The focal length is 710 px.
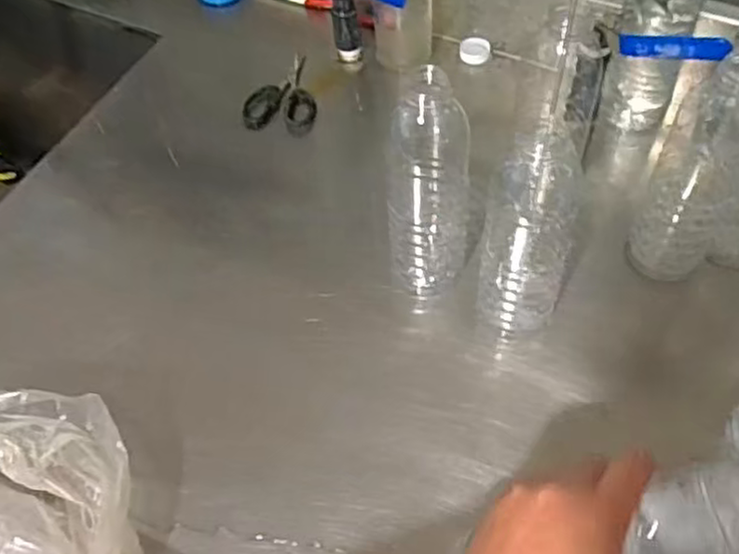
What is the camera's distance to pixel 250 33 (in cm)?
81.1

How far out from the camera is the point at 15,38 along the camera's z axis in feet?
3.188

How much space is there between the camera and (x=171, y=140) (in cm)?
72.9

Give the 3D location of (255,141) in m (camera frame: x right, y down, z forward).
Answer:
(-0.113, -0.136, 0.735)

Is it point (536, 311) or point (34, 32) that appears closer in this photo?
point (536, 311)

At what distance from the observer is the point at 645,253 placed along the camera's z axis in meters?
0.574

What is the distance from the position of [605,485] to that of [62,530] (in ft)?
1.183

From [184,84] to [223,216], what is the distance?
152mm

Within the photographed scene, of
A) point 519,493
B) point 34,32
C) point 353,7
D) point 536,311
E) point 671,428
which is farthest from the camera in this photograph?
point 34,32

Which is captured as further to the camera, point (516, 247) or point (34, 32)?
point (34, 32)

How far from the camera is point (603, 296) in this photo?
0.618 m

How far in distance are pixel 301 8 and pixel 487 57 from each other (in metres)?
0.223

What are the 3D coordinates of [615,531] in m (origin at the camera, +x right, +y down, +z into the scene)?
(0.117, 0.121, 0.328)

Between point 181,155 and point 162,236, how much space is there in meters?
0.083

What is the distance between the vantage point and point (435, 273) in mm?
606

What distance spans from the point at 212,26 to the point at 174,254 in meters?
0.268

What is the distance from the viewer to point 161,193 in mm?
724

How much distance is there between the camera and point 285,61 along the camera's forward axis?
794mm

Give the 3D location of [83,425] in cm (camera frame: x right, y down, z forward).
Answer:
(-19.6, 10.3, 50.7)

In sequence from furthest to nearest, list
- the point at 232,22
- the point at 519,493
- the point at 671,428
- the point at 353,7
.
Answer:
the point at 232,22
the point at 353,7
the point at 671,428
the point at 519,493

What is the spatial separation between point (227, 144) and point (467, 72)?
259 mm

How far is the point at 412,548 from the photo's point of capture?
48.2 centimetres

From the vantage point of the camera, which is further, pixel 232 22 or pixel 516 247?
pixel 232 22
